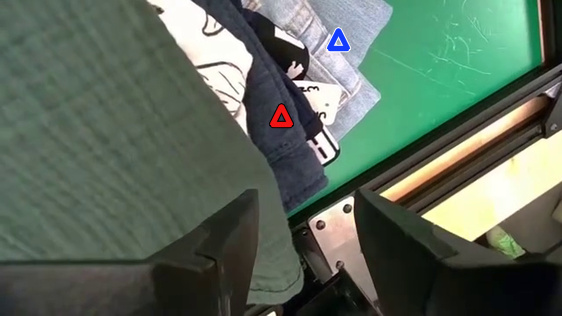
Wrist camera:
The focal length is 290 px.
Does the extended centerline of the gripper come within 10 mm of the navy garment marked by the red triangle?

no

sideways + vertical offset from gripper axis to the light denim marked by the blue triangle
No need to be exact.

The offset is 31 mm right and 64 mm up.

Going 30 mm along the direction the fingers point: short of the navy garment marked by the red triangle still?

yes

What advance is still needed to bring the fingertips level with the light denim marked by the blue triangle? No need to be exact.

The light denim marked by the blue triangle: 124 mm.

